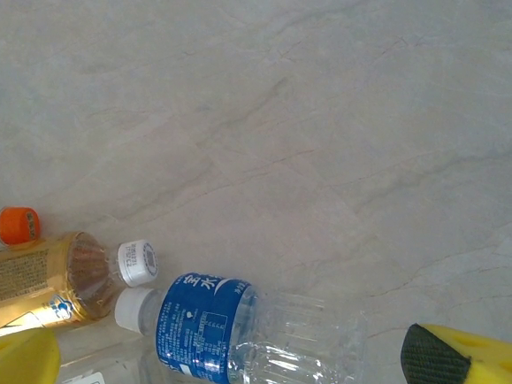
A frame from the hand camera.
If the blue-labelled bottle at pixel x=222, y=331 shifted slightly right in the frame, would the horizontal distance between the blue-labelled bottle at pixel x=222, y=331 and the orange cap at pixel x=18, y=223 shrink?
No.
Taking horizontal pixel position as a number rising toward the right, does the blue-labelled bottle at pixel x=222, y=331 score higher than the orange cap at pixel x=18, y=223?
Yes.
